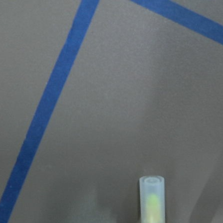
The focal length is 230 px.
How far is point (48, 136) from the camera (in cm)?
15.0
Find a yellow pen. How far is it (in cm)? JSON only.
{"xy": [153, 209], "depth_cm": 14.7}
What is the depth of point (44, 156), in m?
0.15
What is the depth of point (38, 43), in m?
0.14
